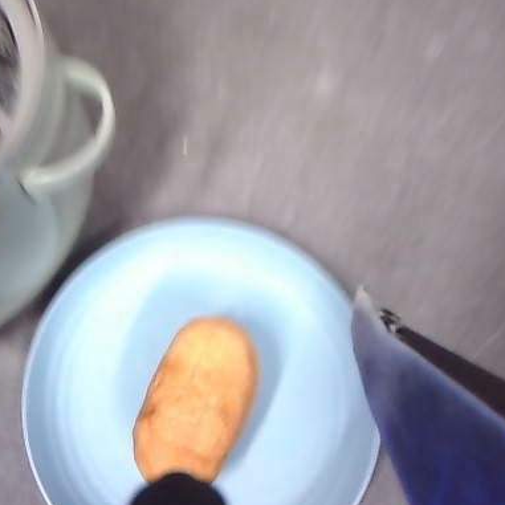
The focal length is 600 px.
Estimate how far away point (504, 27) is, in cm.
45.6
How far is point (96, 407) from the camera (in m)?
0.352
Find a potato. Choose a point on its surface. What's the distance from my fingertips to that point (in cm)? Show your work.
Where the fingertips would meet: pixel (167, 318), depth ≈ 13.4 cm
Potato: pixel (198, 396), depth ≈ 29.9 cm
Forward = object depth - fingertip depth = 29.9 - 13.4 = 16.5 cm
Right of the fingertips ≈ 1.5 cm
Down from the fingertips ≈ 7.1 cm
Straight-line distance = √(forward² + right² + down²) = √(16.5² + 1.5² + 7.1²) = 18.0 cm
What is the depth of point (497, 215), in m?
0.390
